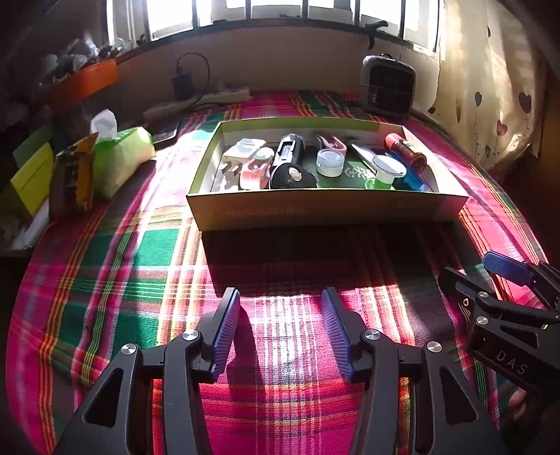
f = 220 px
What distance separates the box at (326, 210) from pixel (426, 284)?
3.7 inches
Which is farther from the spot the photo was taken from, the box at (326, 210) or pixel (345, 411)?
the box at (326, 210)
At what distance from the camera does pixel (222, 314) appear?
3.5 inches
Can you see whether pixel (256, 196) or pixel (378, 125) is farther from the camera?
pixel (378, 125)
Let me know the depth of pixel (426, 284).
5.0 inches
